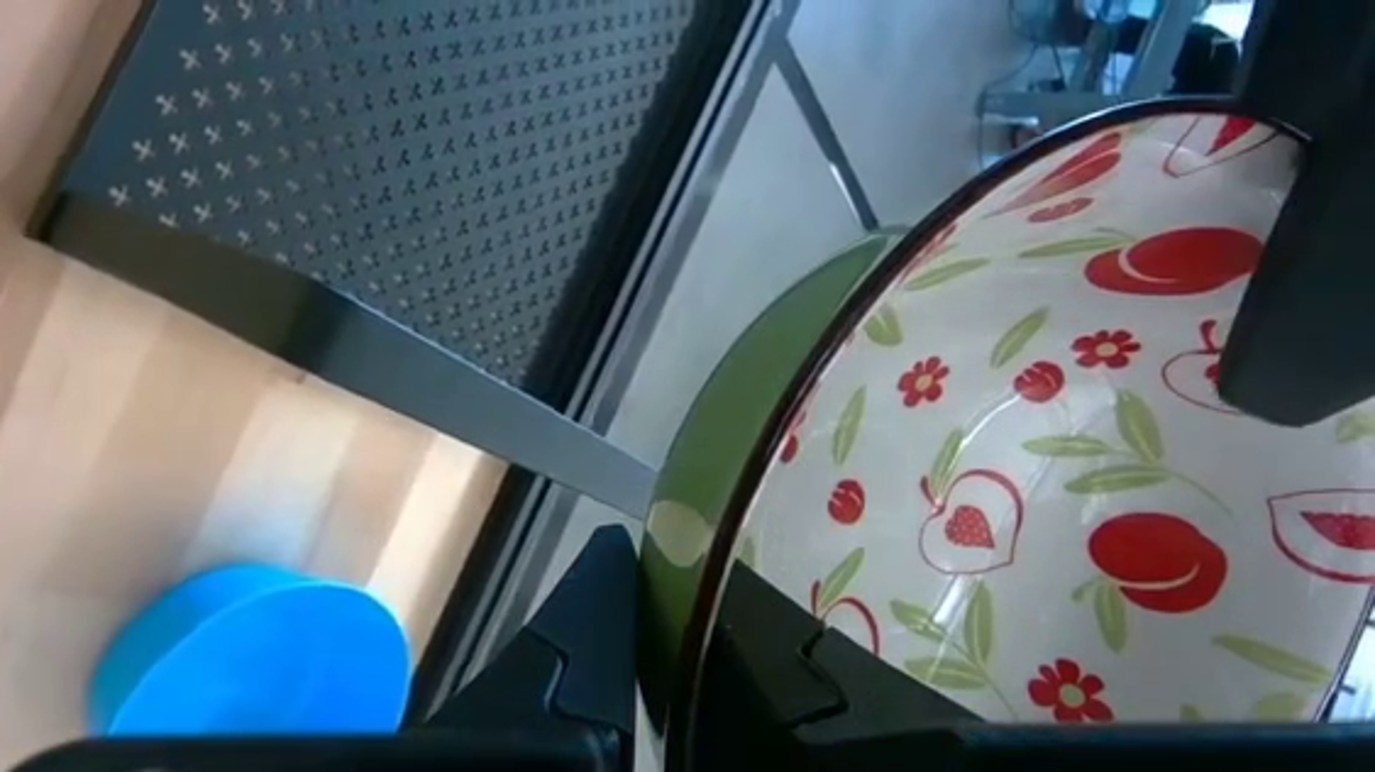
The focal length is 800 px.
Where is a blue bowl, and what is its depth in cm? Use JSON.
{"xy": [264, 651], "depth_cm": 31.5}
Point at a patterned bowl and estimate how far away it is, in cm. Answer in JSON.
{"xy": [1085, 546], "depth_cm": 13.7}
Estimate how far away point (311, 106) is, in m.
0.275
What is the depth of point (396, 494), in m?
0.356
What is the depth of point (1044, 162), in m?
0.091
